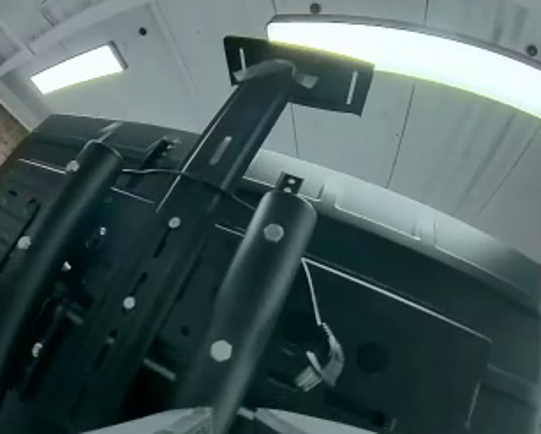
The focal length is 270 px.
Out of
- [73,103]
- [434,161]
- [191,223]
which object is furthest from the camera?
[73,103]

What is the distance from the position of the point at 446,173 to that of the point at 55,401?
2109 millimetres

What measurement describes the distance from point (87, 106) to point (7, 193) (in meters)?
2.87

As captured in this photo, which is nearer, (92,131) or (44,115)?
(92,131)

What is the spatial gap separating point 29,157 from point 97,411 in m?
0.57

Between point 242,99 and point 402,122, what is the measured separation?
1527mm

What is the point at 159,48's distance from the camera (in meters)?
1.69

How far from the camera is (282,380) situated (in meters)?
0.18

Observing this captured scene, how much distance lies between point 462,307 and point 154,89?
93.97 inches

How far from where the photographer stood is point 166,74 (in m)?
1.88

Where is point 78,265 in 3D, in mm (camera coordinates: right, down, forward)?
(-202, 43, 235)

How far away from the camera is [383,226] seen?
0.38 meters

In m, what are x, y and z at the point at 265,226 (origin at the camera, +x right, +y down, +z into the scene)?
(-0.004, 0.007, 0.200)

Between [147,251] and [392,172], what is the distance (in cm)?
195.1

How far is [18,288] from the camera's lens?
0.17 meters

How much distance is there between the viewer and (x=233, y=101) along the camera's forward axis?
342mm

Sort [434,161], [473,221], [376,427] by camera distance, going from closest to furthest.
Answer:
[376,427] → [434,161] → [473,221]

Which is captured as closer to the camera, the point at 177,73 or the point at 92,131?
the point at 92,131

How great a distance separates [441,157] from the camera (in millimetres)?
1614

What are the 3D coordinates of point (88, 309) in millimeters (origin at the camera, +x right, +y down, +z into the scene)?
(-173, 82, 207)

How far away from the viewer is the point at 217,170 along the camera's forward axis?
0.28 metres

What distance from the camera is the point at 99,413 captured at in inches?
6.11

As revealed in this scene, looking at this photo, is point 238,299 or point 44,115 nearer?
point 238,299
